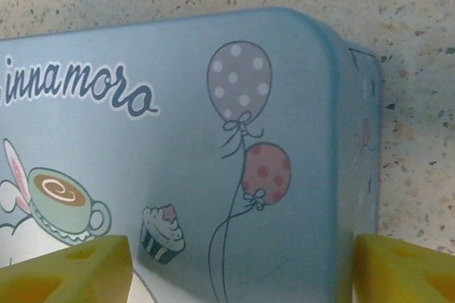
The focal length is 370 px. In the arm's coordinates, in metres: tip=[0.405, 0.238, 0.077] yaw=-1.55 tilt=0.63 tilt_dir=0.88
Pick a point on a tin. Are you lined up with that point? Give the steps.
Tin: at (168, 170)
Spot straight below the gripper: (239, 252)
Error right in the image ~ -0.014 m
Error up in the image ~ 0.022 m
Image right, in the arm's axes = (cos(yaw), sin(yaw)) = (cos(-1.55), sin(-1.55)) = (0.021, -1.000)
Image up, in the arm's axes = (-sin(yaw), cos(yaw)) = (1.000, 0.021)
Move = error right * image right + error up * image up = -0.014 * (0.021, -1.000) + 0.022 * (1.000, 0.021) = (0.022, 0.014) m
Goal = tip + move = (0.405, 0.238) + (0.022, 0.014) = (0.427, 0.252) m
Length of the move = sqrt(0.022**2 + 0.014**2) = 0.026 m
Lined up (within 0.02 m)? 0.026 >= 0.02, so no
